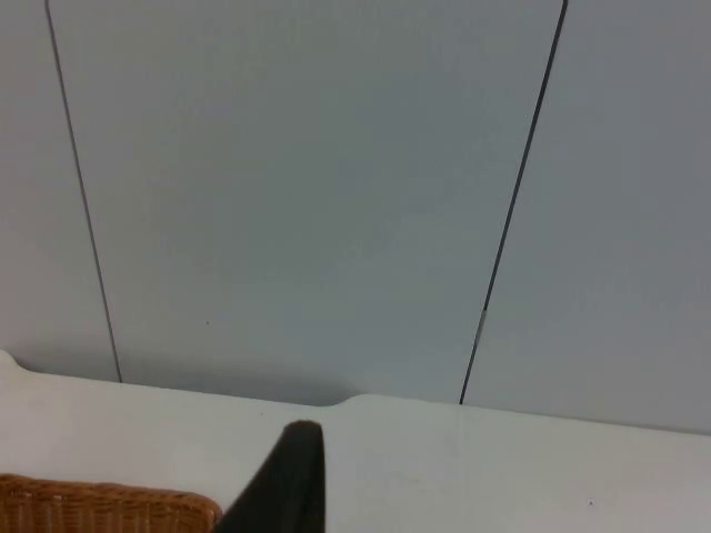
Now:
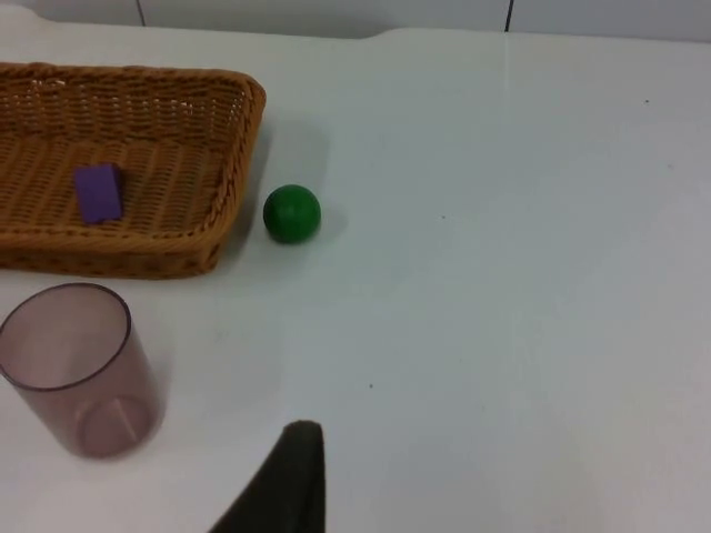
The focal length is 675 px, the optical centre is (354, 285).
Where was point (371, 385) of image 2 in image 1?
out of view
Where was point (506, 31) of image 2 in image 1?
[460, 404]
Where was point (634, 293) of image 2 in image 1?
out of view
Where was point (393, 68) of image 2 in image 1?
[354, 446]
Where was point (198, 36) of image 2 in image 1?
[171, 396]
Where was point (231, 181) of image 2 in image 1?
out of view
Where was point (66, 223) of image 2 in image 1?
out of view
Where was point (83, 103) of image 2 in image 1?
[48, 515]
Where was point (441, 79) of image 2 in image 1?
[399, 463]
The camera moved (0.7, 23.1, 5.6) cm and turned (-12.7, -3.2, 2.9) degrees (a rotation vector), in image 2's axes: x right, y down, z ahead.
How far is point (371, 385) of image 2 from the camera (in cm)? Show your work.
Match in image 1: out of view, so can't triangulate
Estimated depth ≈ 44.5 cm
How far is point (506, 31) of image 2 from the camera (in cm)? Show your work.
Match in image 1: (460, 404)
Lens distortion: small
With the camera's turn undone = (460, 404) rotated by (12.7, 3.2, -2.9) degrees = (500, 247)
Parallax in y = 247 − 31 = 216 px
Pixels from centre = 247 − 285 = -38 px
Depth = (focal length × move down − pixels from centre × move ahead) / parallax = (675 × 23.1 − (-38) × 5.6) / 216 = (15592.5 − (-212.8)) / 216 = 15805.3 / 216 = 73.2 cm
